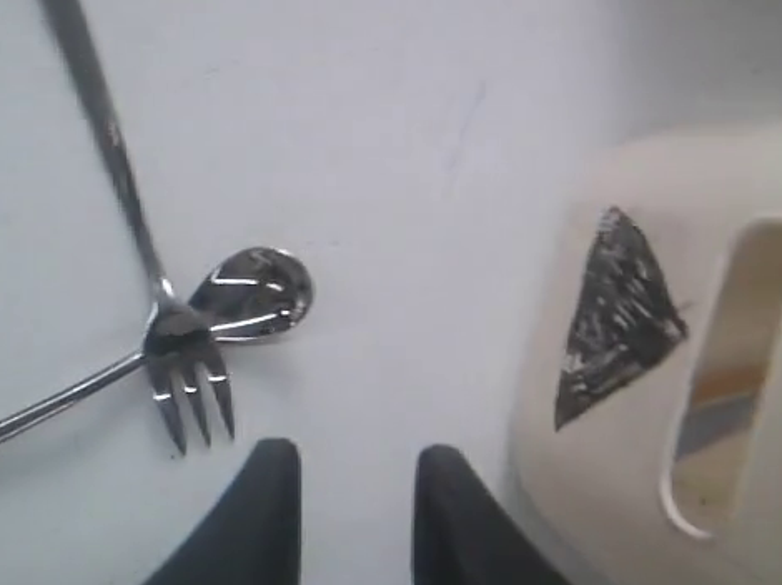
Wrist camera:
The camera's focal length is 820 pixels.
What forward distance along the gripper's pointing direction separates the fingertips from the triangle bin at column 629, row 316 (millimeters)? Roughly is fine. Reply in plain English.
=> In the gripper's forward direction, the gap from the tips to the triangle bin at column 629, row 316 measures 132 millimetres.
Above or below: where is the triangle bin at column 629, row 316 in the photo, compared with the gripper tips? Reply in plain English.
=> In the photo, the triangle bin at column 629, row 316 is above the gripper tips.
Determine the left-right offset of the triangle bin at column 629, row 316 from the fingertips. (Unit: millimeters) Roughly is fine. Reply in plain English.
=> The side offset from the fingertips to the triangle bin at column 629, row 316 works out to 78 millimetres to the right.
